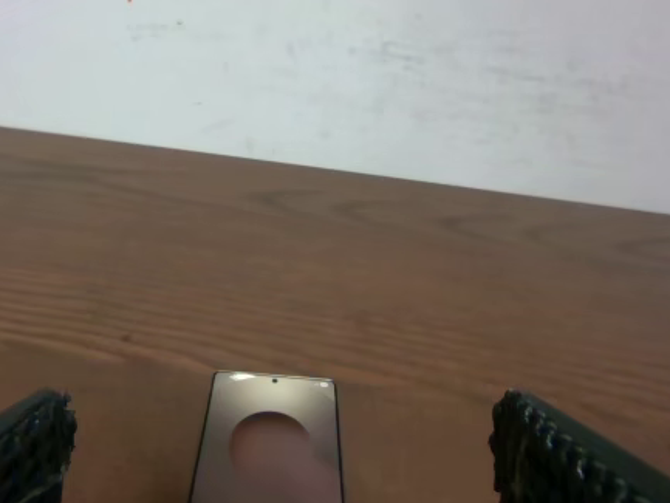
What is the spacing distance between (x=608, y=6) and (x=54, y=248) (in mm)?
590

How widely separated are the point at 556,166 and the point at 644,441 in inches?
14.97

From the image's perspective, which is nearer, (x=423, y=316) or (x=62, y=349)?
(x=62, y=349)

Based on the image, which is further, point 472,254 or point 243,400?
point 472,254

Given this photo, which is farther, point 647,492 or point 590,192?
point 590,192

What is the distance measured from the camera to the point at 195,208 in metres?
0.483

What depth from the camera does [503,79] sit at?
573 millimetres

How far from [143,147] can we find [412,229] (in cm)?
33.0

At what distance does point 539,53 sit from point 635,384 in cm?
36.0

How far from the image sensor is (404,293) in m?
0.425

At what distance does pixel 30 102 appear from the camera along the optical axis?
55.4 centimetres

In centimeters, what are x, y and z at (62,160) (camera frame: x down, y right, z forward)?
(-10.0, -29.8, 52.1)

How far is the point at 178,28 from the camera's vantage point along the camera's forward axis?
522 mm

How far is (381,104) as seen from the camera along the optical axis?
22.80 inches

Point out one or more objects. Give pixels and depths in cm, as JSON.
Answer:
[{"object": "phone", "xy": [271, 451], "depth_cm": 27.5}]

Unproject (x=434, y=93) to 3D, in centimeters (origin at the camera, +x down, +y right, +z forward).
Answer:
(-17.9, 11.0, 57.6)

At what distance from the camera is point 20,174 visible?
0.480 metres

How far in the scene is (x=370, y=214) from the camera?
0.536m
